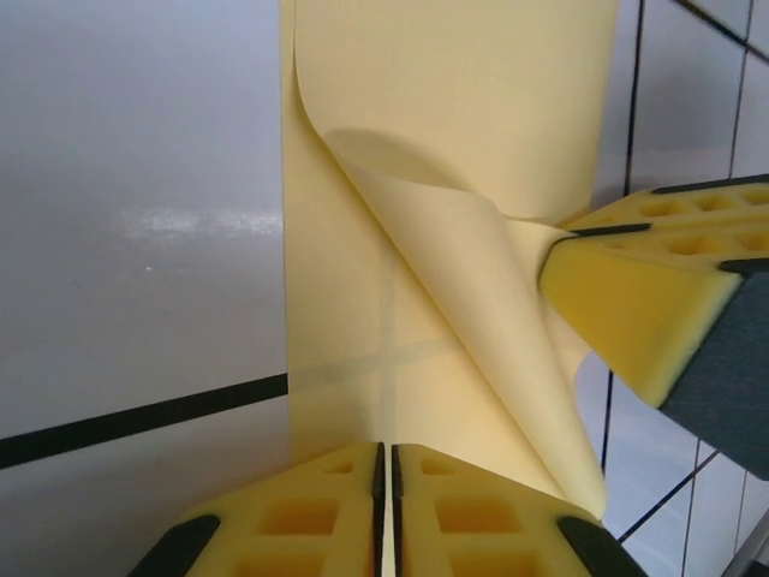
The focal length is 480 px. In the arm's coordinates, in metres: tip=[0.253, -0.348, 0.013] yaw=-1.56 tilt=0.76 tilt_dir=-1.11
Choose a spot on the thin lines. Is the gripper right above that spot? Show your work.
Thin lines: pixel (361, 361)
Going straight down, the gripper lands at: (368, 452)
Offset right in the image ≈ -0.003 m
Offset up in the image ≈ 0.020 m
Image right, in the arm's axes = (cos(yaw), sin(yaw)) = (cos(-1.56), sin(-1.56)) = (0.011, -1.000)
Image up, in the arm's axes = (-sin(yaw), cos(yaw)) = (1.000, 0.011)
Move = offset right * image right + offset up * image up = -0.003 * (0.011, -1.000) + 0.020 * (1.000, 0.011) = (0.020, 0.003) m
New position = tip + move = (0.253, -0.348) + (0.020, 0.003) = (0.273, -0.345) m
Distance to move = sqrt(0.020^2 + 0.003^2) = 0.02022 m
Lined up (within 0.02 m)? 0.02022 >= 0.02, so no
